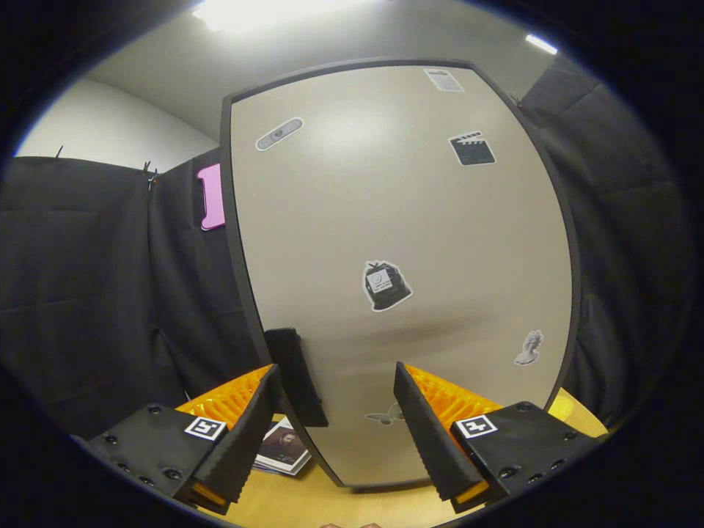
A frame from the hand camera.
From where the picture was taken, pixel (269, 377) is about 124 mm away.
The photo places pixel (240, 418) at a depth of 72 mm.
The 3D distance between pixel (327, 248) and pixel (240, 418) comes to 181 mm.
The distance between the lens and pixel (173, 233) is 829 mm.
